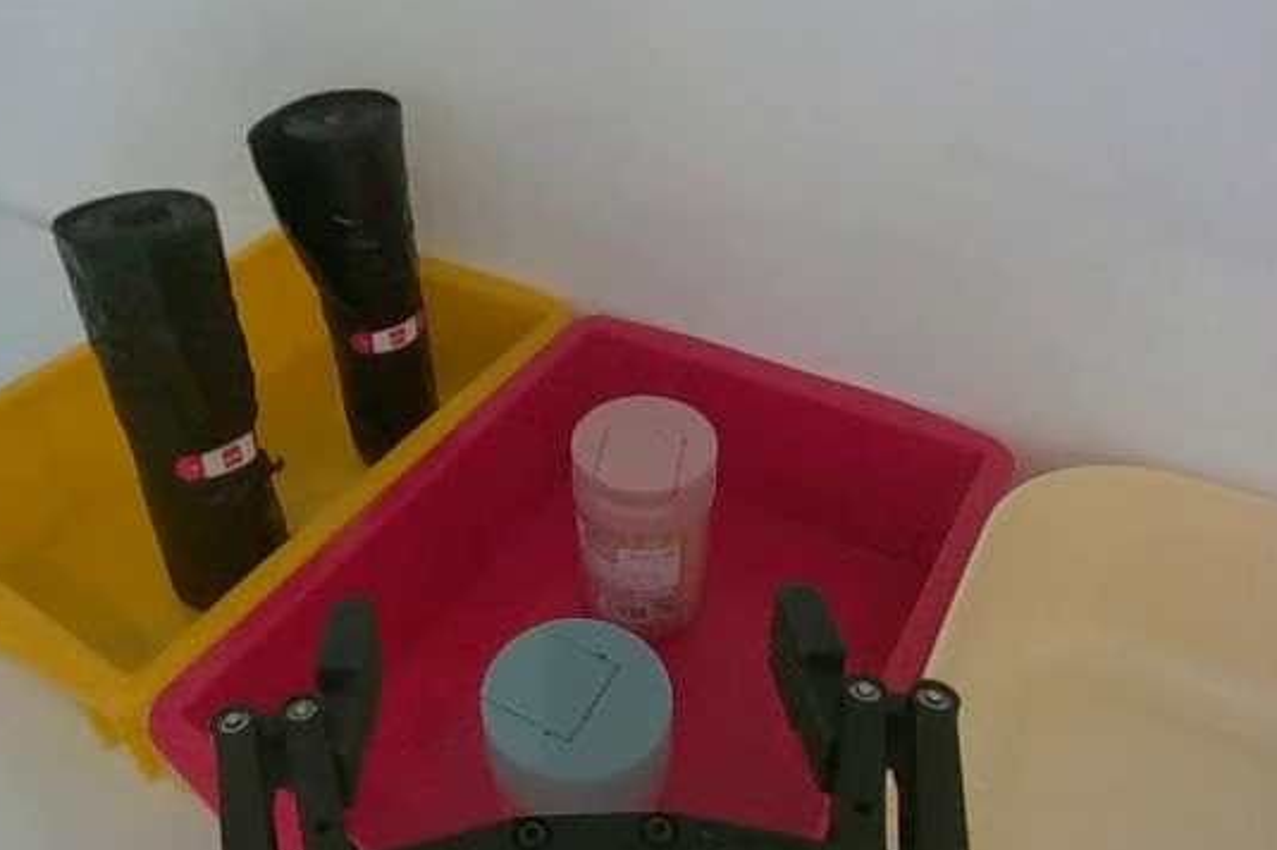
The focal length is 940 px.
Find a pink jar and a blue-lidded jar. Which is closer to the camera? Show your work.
Pink jar: pixel (643, 507), depth ≈ 30.5 cm
Blue-lidded jar: pixel (578, 712), depth ≈ 23.7 cm
Comparison: 23.7 < 30.5
Closer to the camera: blue-lidded jar
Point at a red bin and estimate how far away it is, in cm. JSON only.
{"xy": [893, 457], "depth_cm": 34.8}
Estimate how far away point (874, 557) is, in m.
0.38
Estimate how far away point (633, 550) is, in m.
0.32
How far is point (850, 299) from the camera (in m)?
0.35
